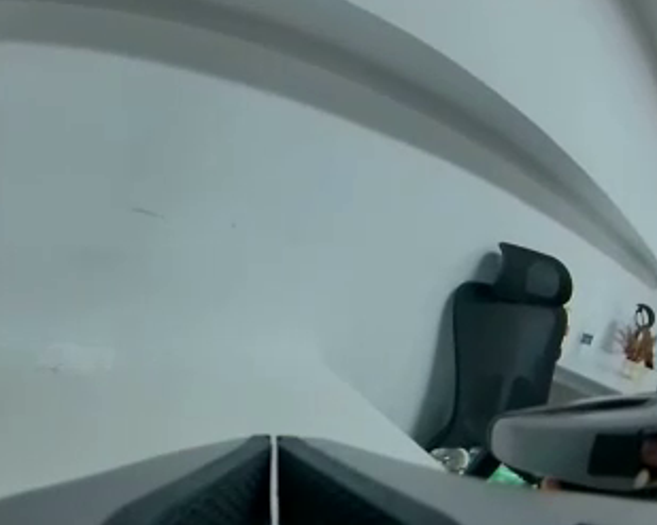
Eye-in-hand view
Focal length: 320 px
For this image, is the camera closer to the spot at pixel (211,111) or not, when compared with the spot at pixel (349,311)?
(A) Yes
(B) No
(A)
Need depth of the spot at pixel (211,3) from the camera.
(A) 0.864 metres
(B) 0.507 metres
(B)
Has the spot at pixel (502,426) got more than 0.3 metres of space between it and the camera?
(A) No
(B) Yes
(A)
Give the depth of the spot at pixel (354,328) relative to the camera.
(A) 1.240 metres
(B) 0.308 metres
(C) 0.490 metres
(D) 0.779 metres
(D)
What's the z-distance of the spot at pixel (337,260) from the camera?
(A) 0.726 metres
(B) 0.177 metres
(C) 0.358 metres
(A)
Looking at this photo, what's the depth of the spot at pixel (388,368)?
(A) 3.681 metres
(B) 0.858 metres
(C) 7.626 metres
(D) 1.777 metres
(B)
